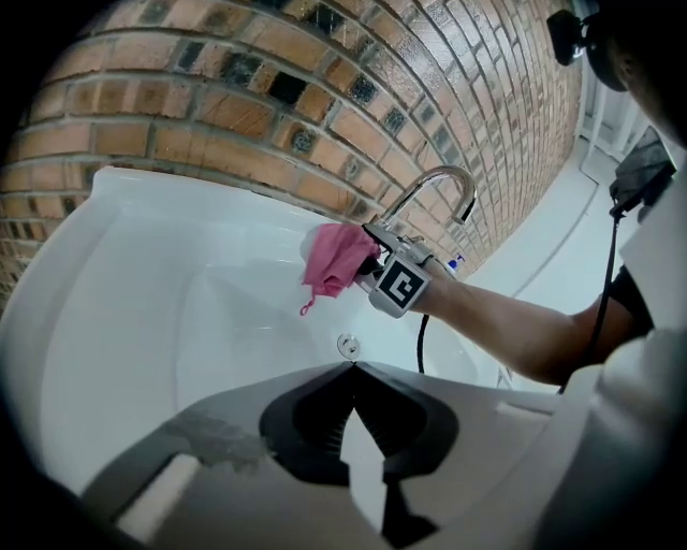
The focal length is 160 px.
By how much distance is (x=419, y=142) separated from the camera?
263 mm

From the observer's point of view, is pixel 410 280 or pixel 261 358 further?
pixel 261 358

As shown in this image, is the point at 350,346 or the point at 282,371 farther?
the point at 350,346

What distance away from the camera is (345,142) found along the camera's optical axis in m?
0.23

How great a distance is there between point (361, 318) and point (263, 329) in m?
0.24

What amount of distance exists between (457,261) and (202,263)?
2.281 ft

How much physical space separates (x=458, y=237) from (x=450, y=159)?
1.360 feet

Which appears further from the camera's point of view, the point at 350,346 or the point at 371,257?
the point at 350,346

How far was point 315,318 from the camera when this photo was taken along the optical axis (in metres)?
0.33

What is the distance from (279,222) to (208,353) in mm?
247

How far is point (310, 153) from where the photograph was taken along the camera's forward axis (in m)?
0.23

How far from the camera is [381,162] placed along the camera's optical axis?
10.98 inches

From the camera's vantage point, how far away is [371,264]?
0.806ft

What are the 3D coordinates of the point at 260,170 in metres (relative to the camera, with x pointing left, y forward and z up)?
(0.138, 0.214, 0.172)

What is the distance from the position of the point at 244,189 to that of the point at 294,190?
87mm

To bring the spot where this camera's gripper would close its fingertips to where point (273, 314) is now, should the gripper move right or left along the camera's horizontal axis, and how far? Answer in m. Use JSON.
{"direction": "left", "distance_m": 0.137}

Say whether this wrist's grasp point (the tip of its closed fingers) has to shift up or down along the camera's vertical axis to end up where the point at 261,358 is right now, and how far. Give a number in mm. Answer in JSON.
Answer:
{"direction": "down", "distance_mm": 84}

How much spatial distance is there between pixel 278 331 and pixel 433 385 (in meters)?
0.27

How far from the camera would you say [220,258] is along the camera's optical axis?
0.669 ft

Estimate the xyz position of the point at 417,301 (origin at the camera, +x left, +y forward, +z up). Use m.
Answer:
(-0.085, 0.184, -0.028)

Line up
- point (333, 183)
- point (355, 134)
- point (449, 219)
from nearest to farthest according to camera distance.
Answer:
point (355, 134) < point (333, 183) < point (449, 219)

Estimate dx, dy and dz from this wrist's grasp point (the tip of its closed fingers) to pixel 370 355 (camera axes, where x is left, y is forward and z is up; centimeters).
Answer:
(-5.4, 27.4, -14.2)

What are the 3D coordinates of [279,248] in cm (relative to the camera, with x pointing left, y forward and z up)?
(11.6, 26.7, 5.0)

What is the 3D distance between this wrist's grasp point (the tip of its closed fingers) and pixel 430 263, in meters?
0.17

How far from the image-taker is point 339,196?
307 mm

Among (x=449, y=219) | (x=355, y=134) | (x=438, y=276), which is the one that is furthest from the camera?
(x=449, y=219)

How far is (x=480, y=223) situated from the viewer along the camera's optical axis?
0.61 meters
